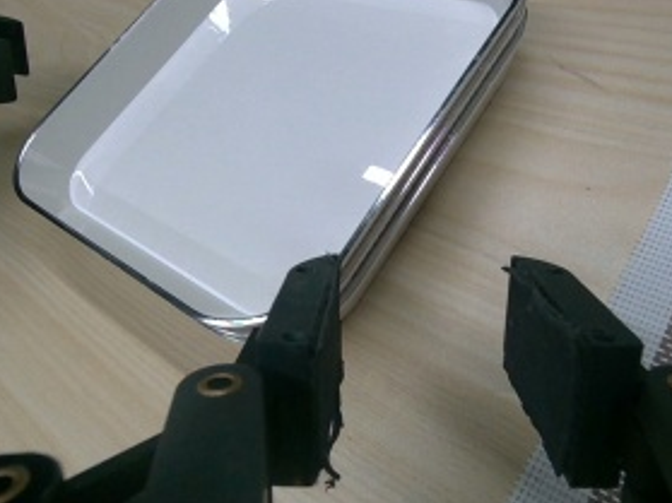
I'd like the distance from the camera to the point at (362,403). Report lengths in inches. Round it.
approx. 6in
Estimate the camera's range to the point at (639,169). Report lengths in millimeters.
approx. 143mm
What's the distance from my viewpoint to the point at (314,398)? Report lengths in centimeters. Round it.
approx. 7cm
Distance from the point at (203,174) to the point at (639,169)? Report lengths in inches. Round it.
approx. 6in
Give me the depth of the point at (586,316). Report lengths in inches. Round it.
approx. 3in
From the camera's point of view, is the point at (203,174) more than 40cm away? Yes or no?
no
